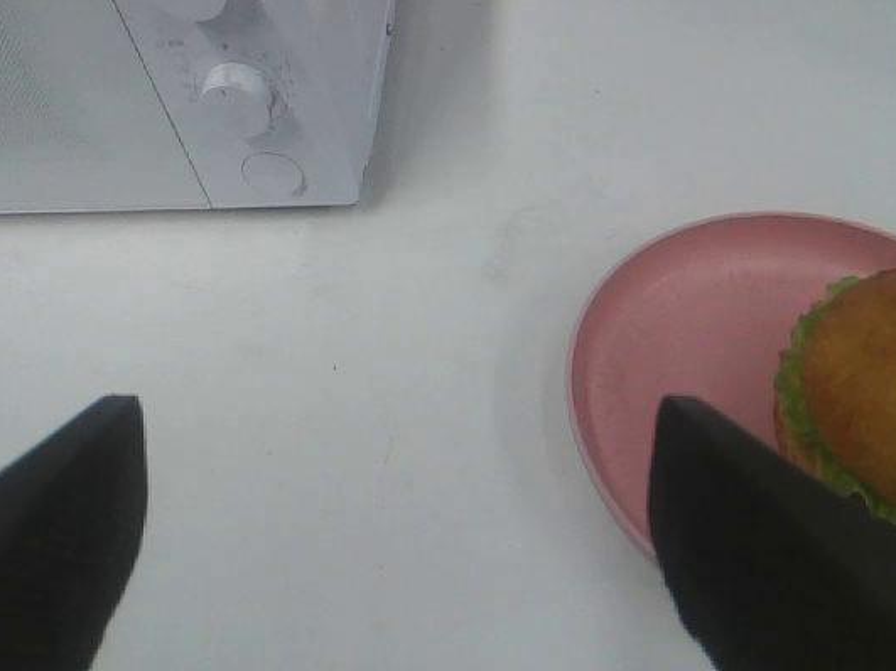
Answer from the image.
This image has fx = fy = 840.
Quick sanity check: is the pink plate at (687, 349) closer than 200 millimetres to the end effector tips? no
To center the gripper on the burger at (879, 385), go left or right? right
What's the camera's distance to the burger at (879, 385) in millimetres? 304 millimetres
